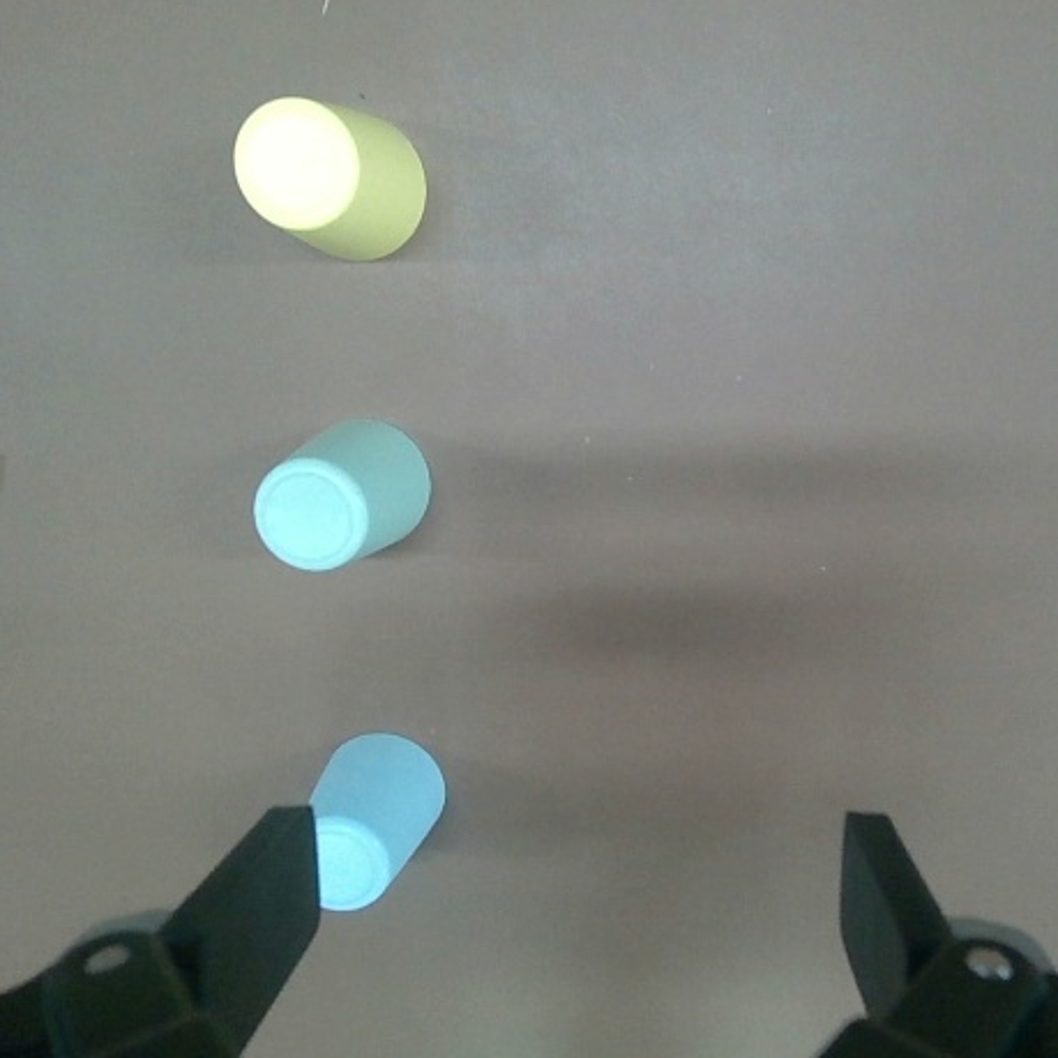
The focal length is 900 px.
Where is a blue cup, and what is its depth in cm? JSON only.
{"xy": [374, 817], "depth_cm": 47.8}
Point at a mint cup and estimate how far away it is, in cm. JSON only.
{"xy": [342, 494], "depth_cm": 42.3}
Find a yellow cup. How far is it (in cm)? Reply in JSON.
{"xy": [328, 176], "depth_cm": 38.8}
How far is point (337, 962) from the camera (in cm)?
58.0
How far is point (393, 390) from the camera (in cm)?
49.8
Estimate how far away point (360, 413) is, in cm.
50.1
